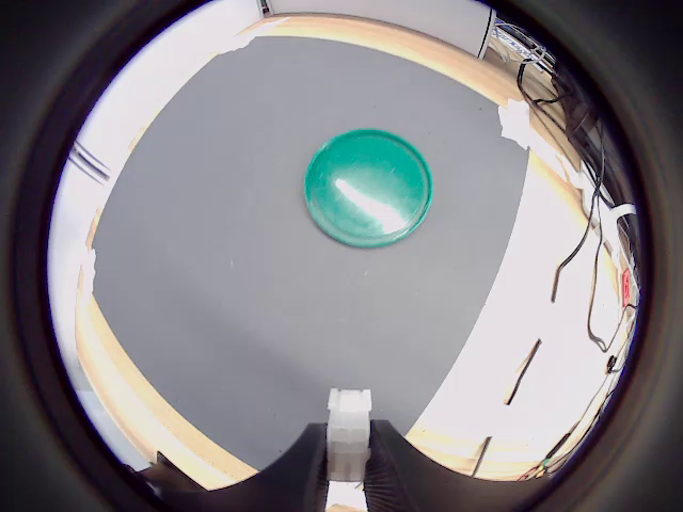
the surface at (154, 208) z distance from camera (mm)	209
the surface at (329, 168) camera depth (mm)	198
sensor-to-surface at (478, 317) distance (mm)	182
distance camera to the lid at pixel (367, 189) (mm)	195
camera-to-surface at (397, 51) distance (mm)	223
